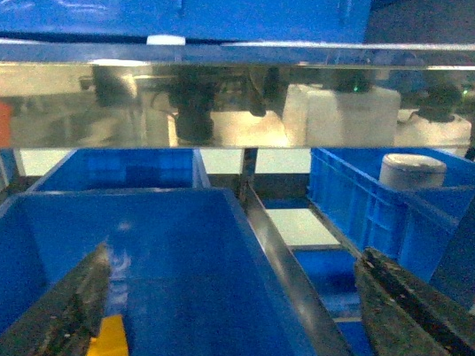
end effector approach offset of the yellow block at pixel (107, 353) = 0.206 metres
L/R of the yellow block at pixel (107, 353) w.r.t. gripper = left
